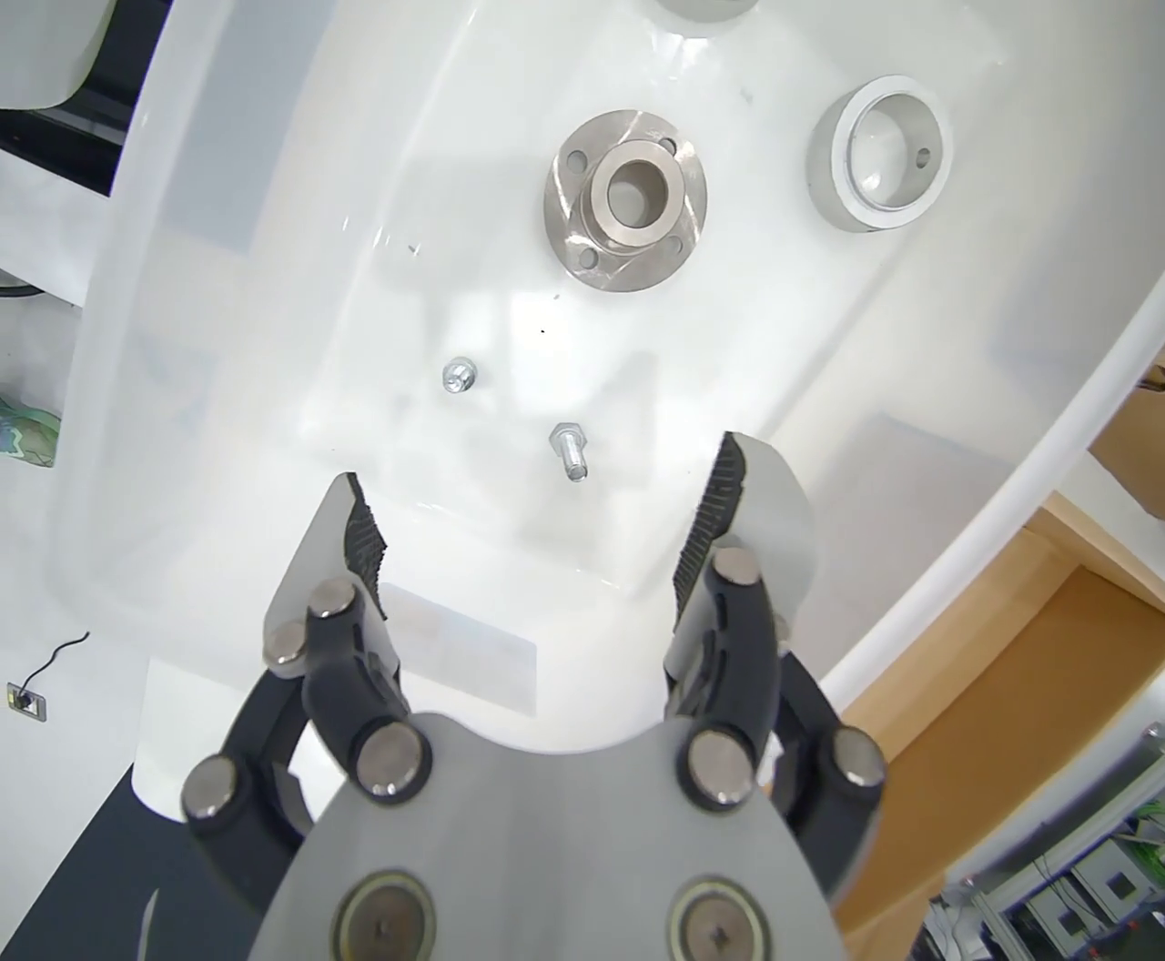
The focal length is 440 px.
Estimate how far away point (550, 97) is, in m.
0.14
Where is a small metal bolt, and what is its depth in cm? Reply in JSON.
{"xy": [568, 439], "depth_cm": 17.5}
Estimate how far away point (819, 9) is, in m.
0.13
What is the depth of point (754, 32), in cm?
13.3
